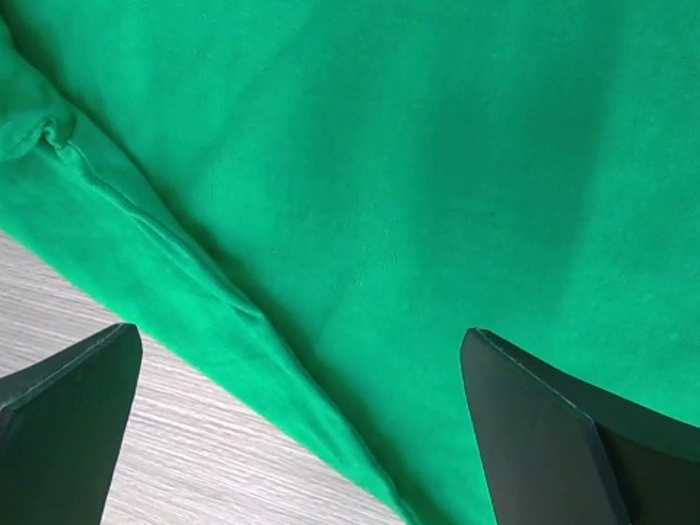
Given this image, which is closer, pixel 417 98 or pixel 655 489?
pixel 655 489

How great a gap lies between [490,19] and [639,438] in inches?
5.13

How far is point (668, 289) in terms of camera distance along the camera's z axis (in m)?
0.178

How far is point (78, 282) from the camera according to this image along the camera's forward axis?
25.4 centimetres

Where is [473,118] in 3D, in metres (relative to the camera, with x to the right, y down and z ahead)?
(0.038, -0.044, 0.179)

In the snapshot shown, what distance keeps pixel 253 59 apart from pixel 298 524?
206 mm

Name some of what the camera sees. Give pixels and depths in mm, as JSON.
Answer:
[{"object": "green cloth", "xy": [393, 110], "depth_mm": 186}]

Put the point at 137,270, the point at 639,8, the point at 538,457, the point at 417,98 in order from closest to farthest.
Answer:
the point at 538,457
the point at 639,8
the point at 417,98
the point at 137,270

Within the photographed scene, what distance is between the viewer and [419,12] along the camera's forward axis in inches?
6.85

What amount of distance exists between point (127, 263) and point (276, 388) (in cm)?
8.5

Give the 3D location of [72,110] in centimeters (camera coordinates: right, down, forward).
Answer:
(-11.0, -6.0, 21.8)

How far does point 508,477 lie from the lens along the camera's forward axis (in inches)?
4.62

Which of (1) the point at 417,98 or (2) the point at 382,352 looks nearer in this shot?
(1) the point at 417,98

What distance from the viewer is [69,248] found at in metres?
0.252

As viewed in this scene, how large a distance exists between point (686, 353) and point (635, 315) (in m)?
0.019

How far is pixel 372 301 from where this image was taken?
0.211m

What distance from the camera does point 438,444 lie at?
0.224m

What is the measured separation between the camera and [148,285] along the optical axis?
243mm
